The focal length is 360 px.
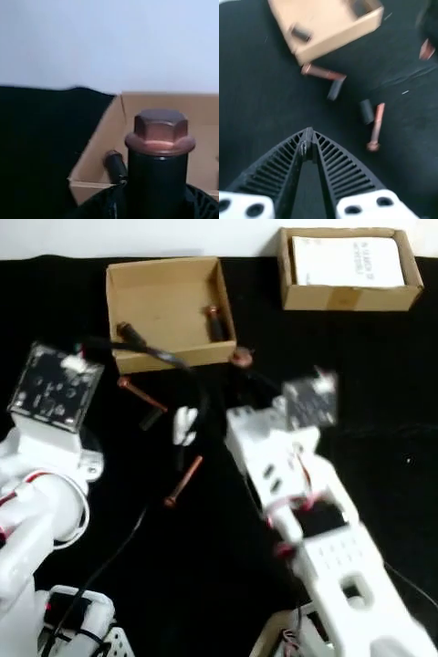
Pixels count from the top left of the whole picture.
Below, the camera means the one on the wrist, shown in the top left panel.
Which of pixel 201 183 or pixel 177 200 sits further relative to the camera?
pixel 201 183

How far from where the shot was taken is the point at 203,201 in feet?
0.366

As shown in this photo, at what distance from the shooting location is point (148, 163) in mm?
106

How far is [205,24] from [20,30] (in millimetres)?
239

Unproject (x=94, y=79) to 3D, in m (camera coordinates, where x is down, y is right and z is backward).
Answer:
(-0.039, -0.020, -0.493)

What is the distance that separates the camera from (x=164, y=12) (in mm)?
406

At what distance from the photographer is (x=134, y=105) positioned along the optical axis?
408 mm

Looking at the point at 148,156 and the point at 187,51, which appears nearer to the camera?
the point at 148,156

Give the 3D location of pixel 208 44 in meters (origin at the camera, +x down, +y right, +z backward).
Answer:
(-0.075, 0.111, -0.403)

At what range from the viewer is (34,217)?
13.08 inches

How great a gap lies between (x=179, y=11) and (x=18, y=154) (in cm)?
23.8

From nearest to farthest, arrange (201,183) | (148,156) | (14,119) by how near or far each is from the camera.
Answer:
1. (148,156)
2. (201,183)
3. (14,119)

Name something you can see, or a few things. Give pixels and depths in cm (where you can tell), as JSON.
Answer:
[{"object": "sleeved bolt", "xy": [155, 170], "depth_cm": 10.6}, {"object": "cardboard box", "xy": [187, 110]}]

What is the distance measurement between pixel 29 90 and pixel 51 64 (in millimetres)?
63

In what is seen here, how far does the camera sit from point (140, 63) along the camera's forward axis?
452 mm

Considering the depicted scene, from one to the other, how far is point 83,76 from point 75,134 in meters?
0.102

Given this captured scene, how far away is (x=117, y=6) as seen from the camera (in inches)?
16.70

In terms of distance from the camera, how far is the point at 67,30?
46.7 centimetres
